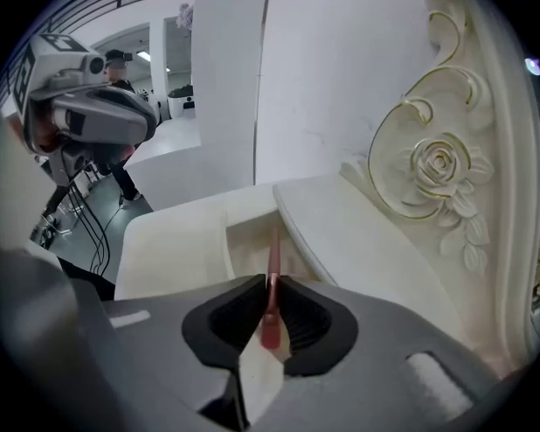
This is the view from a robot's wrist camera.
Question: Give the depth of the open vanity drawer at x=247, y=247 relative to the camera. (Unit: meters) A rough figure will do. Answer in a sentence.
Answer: The open vanity drawer at x=247, y=247 has a depth from the camera of 0.18 m.

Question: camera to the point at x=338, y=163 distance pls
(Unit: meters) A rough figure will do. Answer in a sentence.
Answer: Relative to the camera, the point at x=338, y=163 sits at a depth of 0.23 m.

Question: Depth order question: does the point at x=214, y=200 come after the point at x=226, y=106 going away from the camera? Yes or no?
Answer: No

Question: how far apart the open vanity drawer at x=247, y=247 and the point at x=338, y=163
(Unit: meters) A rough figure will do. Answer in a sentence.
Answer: The Euclidean distance from the open vanity drawer at x=247, y=247 to the point at x=338, y=163 measures 0.23 m.

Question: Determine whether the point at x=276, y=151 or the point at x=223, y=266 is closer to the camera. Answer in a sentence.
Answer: Between the point at x=276, y=151 and the point at x=223, y=266, the one that comes first in depth is the point at x=223, y=266.

